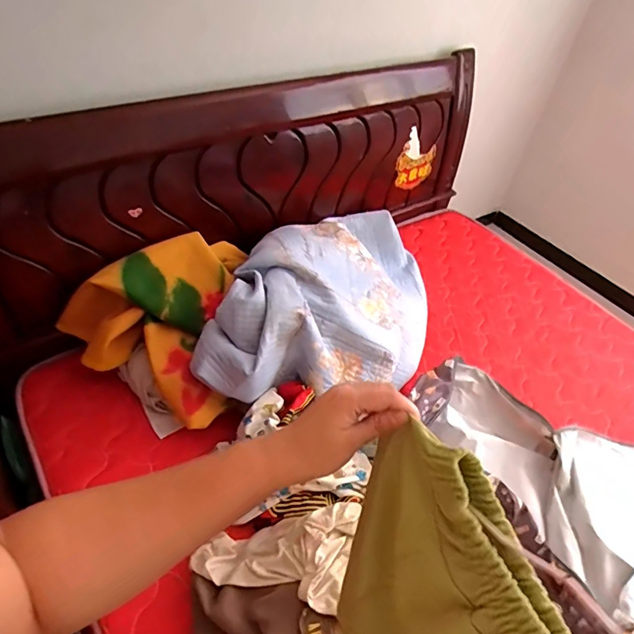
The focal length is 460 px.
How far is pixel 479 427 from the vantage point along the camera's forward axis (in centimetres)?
115.0

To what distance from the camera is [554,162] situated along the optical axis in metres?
2.214

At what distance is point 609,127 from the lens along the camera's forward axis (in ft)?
6.692

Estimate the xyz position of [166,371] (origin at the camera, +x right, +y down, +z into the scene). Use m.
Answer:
(-0.365, 0.133, 1.102)

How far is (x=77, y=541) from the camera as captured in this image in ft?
1.133

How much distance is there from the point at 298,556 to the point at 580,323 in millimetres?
1203

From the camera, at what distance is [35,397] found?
1.168m

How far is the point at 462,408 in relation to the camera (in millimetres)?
1271

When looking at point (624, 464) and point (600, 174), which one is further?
point (600, 174)

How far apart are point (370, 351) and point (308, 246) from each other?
32.3cm

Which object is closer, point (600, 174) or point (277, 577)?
point (277, 577)

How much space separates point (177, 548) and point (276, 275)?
79.0 cm

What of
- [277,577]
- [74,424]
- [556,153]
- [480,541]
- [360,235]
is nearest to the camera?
[480,541]

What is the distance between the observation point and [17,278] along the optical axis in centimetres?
119.8

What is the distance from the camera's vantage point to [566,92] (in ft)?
6.550

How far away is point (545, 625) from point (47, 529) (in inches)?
13.82

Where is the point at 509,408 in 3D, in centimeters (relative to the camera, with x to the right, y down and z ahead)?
(52.3, 24.7, 123.6)

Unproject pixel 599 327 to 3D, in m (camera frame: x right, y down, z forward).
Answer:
(0.930, 0.035, 1.500)

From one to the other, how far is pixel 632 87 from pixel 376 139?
1310 mm

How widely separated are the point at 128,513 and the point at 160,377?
796 mm

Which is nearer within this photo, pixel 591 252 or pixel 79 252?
pixel 79 252

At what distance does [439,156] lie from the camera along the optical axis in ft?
5.453

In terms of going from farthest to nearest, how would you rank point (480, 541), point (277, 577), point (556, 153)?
1. point (556, 153)
2. point (277, 577)
3. point (480, 541)
